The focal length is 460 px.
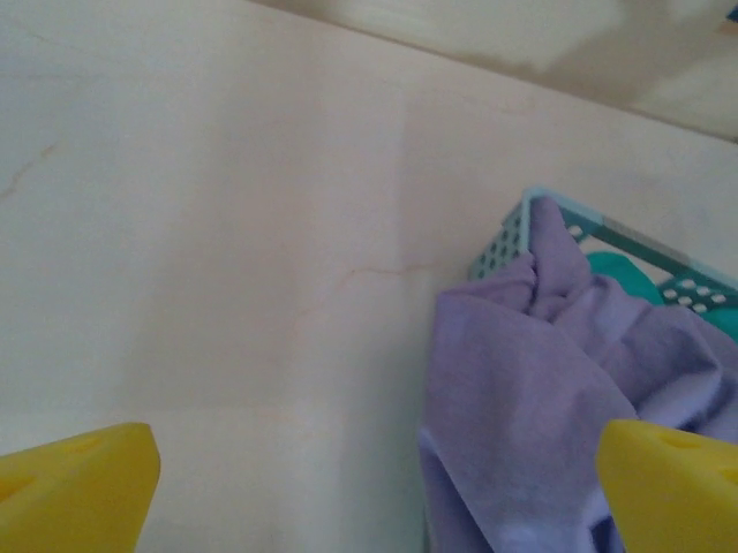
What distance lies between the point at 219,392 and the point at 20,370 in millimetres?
96

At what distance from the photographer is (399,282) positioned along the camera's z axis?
0.331 metres

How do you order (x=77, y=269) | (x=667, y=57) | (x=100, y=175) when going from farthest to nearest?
1. (x=667, y=57)
2. (x=100, y=175)
3. (x=77, y=269)

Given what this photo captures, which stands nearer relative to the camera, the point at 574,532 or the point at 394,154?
the point at 574,532

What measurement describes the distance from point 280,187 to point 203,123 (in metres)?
0.076

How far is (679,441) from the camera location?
79 mm

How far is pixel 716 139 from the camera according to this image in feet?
2.180

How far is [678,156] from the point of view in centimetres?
59.3

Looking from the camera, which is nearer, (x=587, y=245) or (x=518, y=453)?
(x=518, y=453)

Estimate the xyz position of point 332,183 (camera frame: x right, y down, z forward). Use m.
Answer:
(-0.029, -0.072, 0.355)

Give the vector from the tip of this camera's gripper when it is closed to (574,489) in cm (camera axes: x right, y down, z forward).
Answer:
(7.4, 4.4, 7.2)

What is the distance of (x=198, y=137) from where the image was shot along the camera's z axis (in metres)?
0.331

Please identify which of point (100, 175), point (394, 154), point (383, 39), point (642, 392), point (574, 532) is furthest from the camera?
point (383, 39)

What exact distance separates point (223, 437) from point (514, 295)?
0.572ft

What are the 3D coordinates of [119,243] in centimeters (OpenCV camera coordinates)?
(-15.1, -1.9, 27.1)

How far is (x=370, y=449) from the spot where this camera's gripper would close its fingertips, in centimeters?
18.4

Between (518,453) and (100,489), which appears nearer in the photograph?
(100,489)

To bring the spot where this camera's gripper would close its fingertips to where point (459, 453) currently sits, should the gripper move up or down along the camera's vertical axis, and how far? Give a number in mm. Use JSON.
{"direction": "down", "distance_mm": 43}

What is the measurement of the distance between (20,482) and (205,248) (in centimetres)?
23.0

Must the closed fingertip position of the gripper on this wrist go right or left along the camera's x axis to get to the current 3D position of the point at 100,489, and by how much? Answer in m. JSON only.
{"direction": "left", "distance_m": 0.048}

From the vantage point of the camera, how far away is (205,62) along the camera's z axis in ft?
1.215

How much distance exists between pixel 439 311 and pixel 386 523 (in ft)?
0.399

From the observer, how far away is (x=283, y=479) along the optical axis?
0.791 feet

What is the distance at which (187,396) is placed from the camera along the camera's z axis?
244 millimetres

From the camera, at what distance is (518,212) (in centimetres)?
30.1

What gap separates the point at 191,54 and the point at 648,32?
515 millimetres

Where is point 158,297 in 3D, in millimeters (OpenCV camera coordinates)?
(-123, 13, 264)
